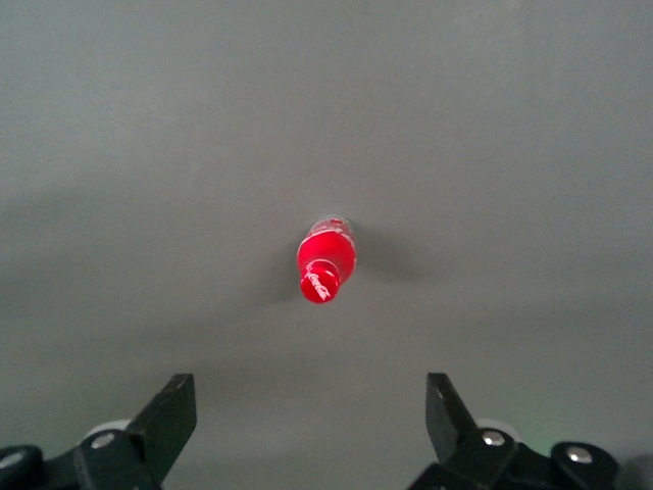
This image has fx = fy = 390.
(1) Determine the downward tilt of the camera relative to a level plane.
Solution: Approx. 78°.
